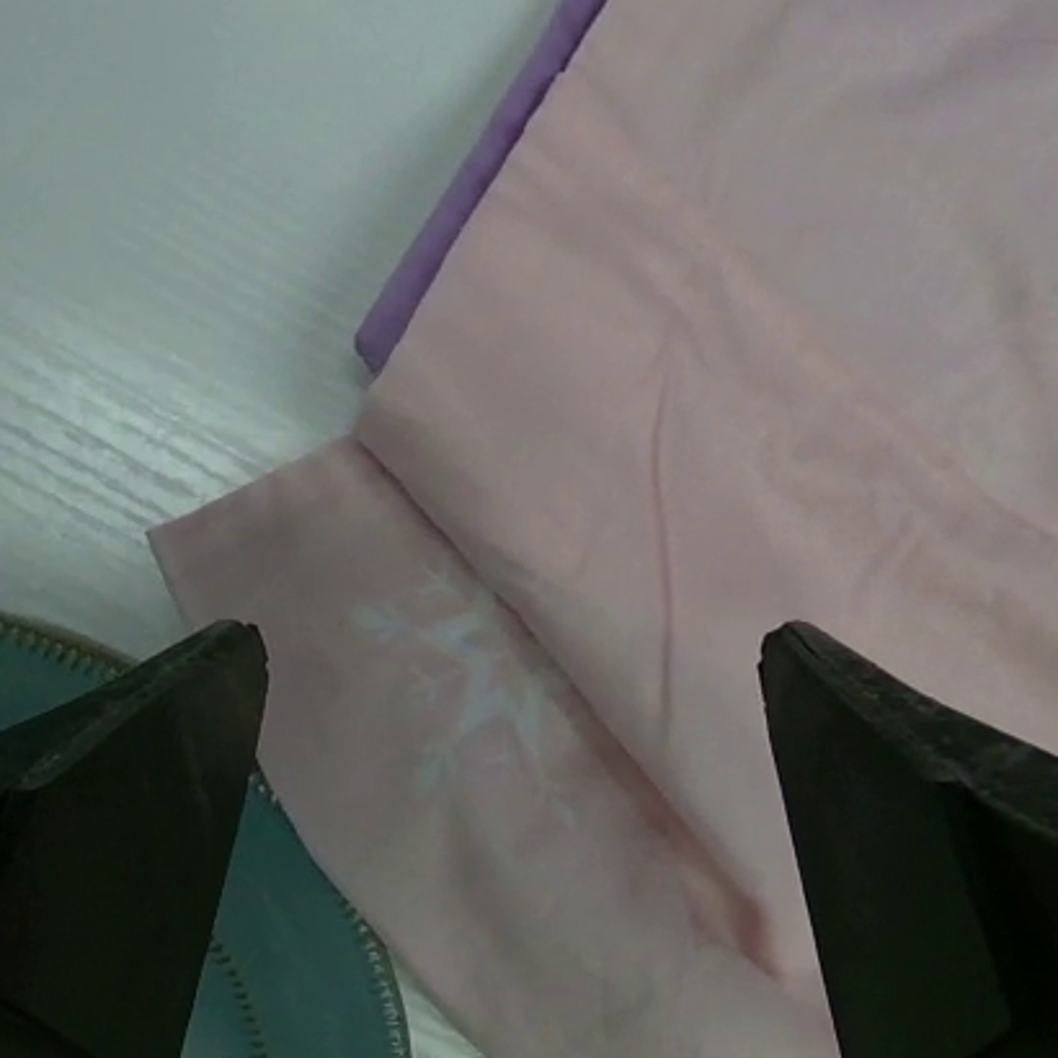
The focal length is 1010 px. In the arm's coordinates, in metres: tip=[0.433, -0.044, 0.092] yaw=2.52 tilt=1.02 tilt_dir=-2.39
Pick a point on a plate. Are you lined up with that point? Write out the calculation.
Plate: at (295, 1054)
Where the gripper would land if lowered straight down: (428, 641)
Gap right in the picture: about -0.027 m
Gap up in the picture: about -0.081 m
Picture right, in the arm's axes = (cos(yaw), sin(yaw)) = (cos(2.52), sin(2.52)) = (-0.813, 0.582)
Picture up, in the arm's axes = (-sin(yaw), cos(yaw)) = (-0.582, -0.813)
Move = gap right * picture right + gap up * picture up = -0.027 * (-0.813, 0.582) + (-0.081) * (-0.582, -0.813) = (0.069, 0.050) m
Goal = tip + move = (0.433, -0.044) + (0.069, 0.050) = (0.502, 0.006) m
Length of the move = sqrt(0.069^2 + 0.050^2) = 0.085 m
Lined up (within 0.02 m)? 0.085 >= 0.02, so no
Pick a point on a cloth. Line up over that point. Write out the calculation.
Cloth: at (901, 292)
Where the gripper would land if lowered straight down: (428, 641)
Gap right in the picture: about 0.120 m
Gap up in the picture: about 0.086 m
Picture right, in the arm's axes = (cos(yaw), sin(yaw)) = (cos(2.52), sin(2.52)) = (-0.813, 0.582)
Picture up, in the arm's axes = (-sin(yaw), cos(yaw)) = (-0.582, -0.813)
Move = gap right * picture right + gap up * picture up = 0.120 * (-0.813, 0.582) + 0.086 * (-0.582, -0.813) = (-0.148, 0.000) m
Goal = tip + move = (0.433, -0.044) + (-0.148, 0.000) = (0.285, -0.044) m
Length of the move = sqrt((-0.148)^2 + 0.000^2) = 0.148 m
Lined up before the move (within 0.02 m)? 0.148 >= 0.02, so no
